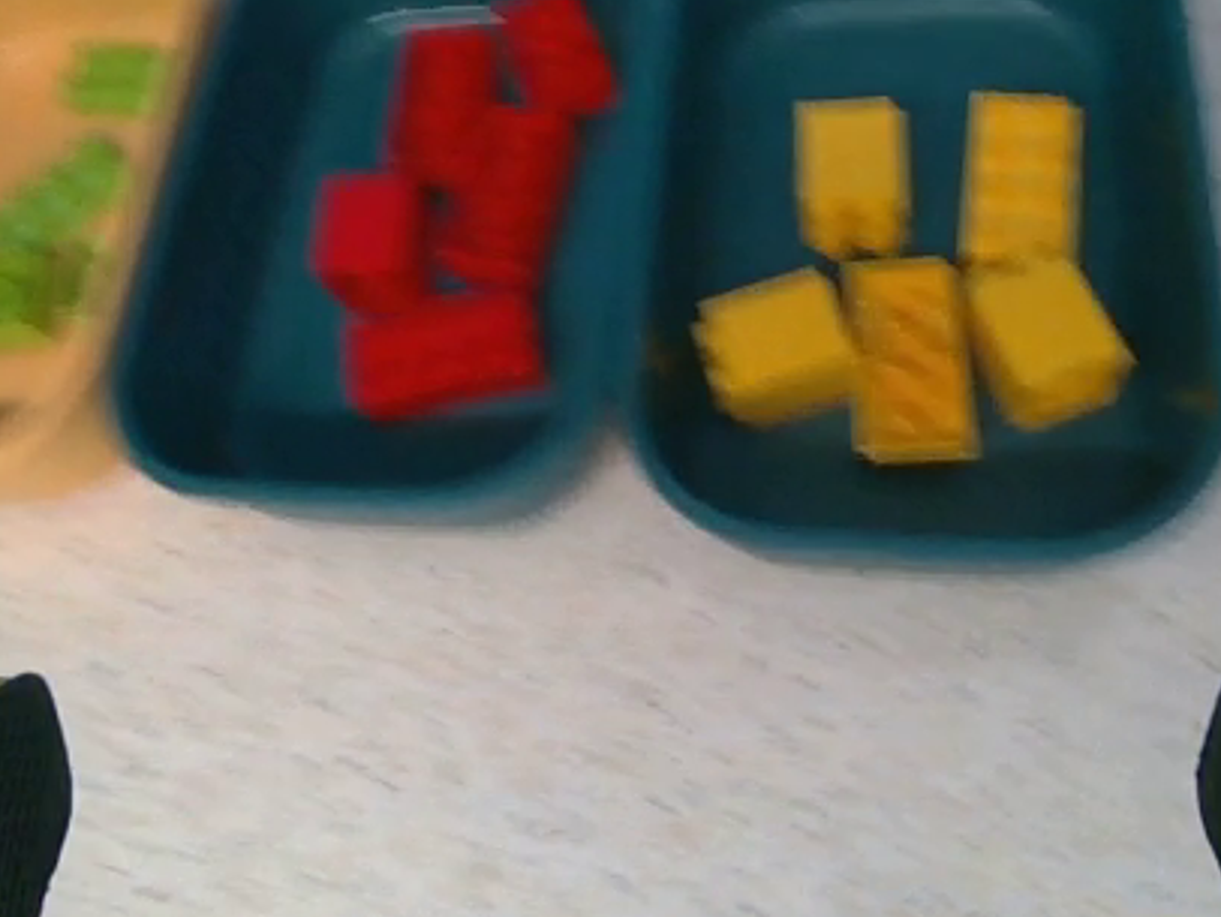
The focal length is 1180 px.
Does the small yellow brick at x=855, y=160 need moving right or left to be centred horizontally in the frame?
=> Left.
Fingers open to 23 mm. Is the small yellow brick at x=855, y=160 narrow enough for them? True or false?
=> False.
